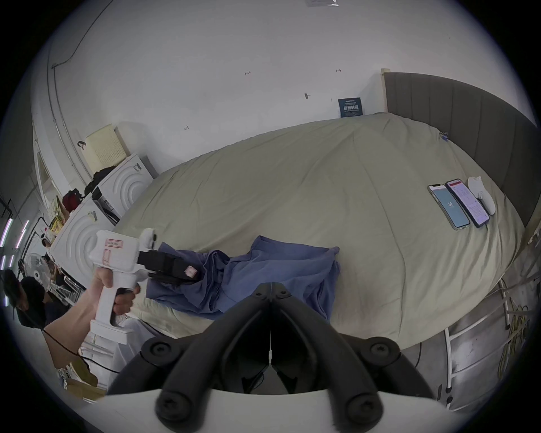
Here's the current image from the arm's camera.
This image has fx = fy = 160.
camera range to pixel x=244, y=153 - 783 mm.
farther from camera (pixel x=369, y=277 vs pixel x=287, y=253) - Pixel x=287, y=253.
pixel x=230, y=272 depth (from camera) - 284 mm.
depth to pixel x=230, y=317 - 66 mm.
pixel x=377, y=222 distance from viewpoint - 278 mm.
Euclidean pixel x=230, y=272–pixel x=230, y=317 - 232 mm.
